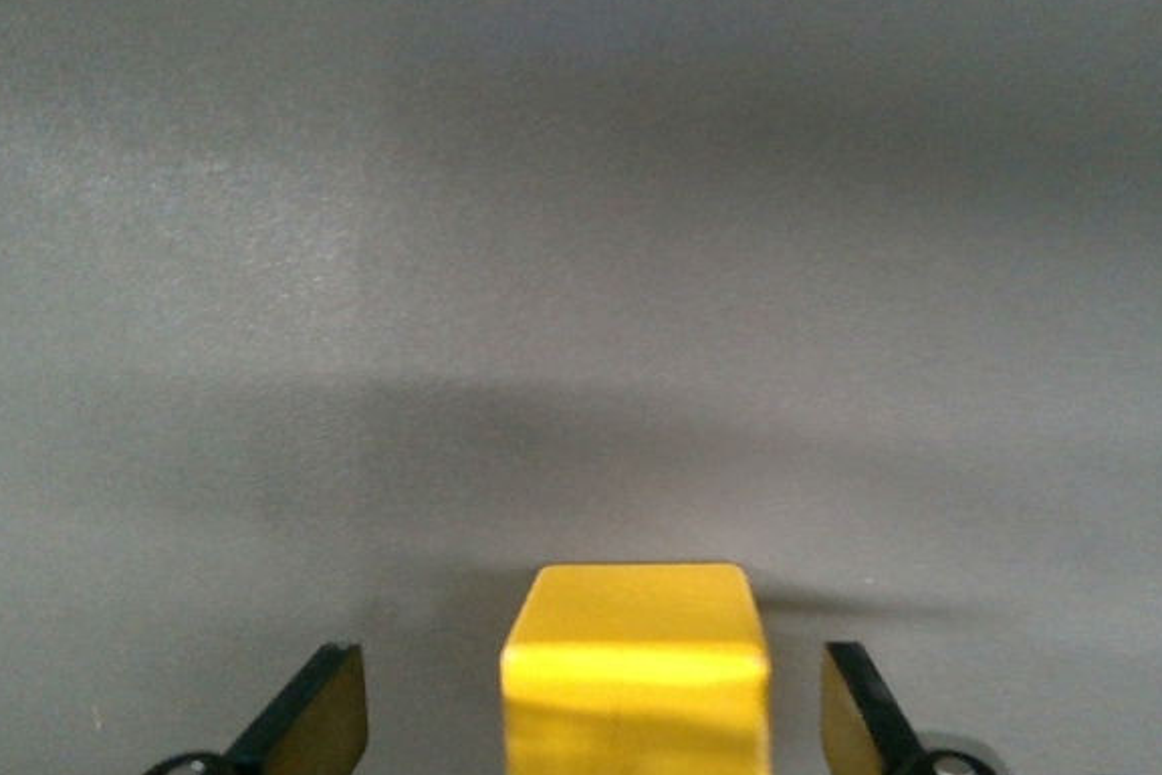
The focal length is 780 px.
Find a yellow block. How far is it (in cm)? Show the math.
Position in the image: (634, 662)
Opposite edges: (505, 723), (768, 718)
Span in the image = √((768 − 505)² + (723 − 718)²) = 263 px
Physical span ≈ 4.7 cm
Distance = focal length × physical span / span in the image = 780 × 4.7 / 263 = 13.9 cm
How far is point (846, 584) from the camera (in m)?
0.186
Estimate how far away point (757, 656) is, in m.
0.141
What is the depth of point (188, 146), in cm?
18.1
